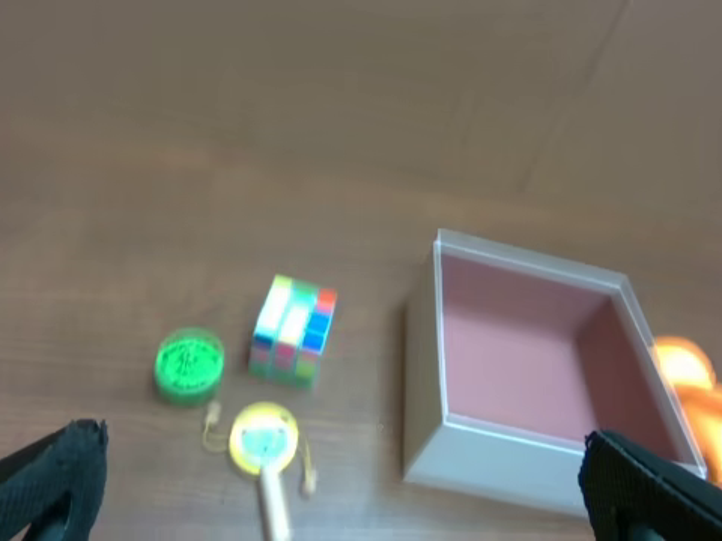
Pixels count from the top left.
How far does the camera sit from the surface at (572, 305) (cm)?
50.0
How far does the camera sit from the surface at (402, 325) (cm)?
49.2
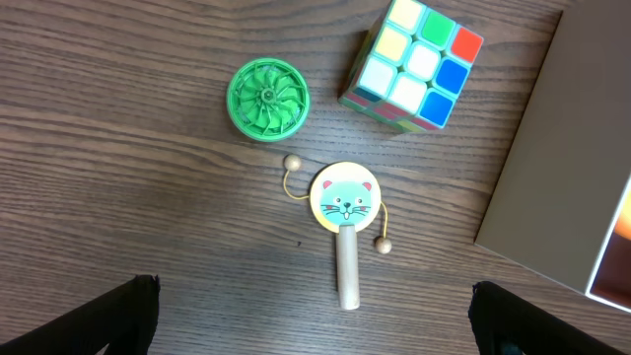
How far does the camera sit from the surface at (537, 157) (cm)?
21.6
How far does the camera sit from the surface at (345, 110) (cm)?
22.7
